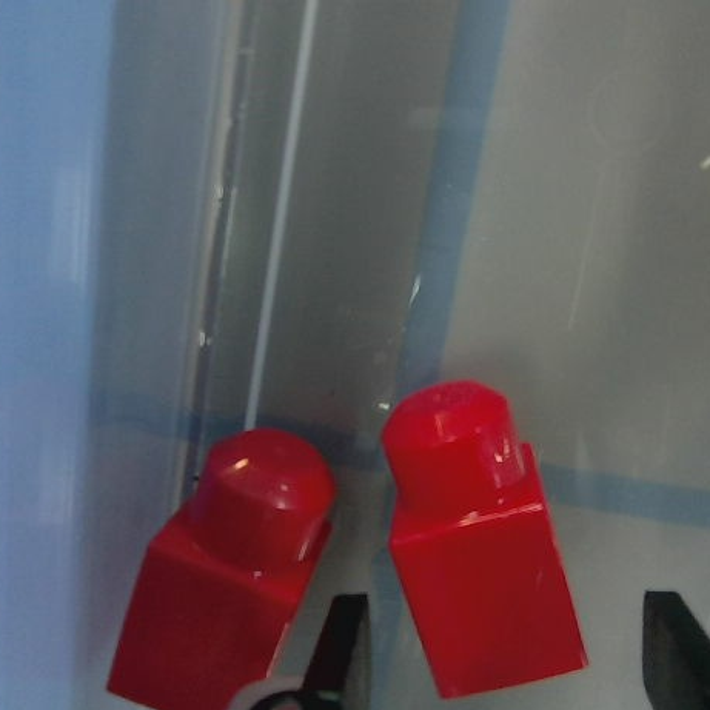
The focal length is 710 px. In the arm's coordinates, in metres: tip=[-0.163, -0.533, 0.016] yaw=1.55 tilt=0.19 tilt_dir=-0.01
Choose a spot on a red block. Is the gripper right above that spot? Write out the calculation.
Red block: at (482, 576)
Spot straight below the gripper: (504, 627)
Gap right in the image ~ -0.005 m
Gap up in the image ~ 0.023 m
Image right, in the arm's axes = (cos(yaw), sin(yaw)) = (cos(1.55), sin(1.55)) = (0.021, 1.000)
Image up, in the arm's axes = (-sin(yaw), cos(yaw)) = (-1.000, 0.021)
Move = gap right * image right + gap up * image up = -0.005 * (0.021, 1.000) + 0.023 * (-1.000, 0.021) = (-0.023, -0.005) m
Target = tip + move = (-0.163, -0.533) + (-0.023, -0.005) = (-0.186, -0.538) m
Distance to move = sqrt((-0.023)**2 + (-0.005)**2) = 0.024 m
Lined up (within 0.02 m)? 0.024 >= 0.02, so no
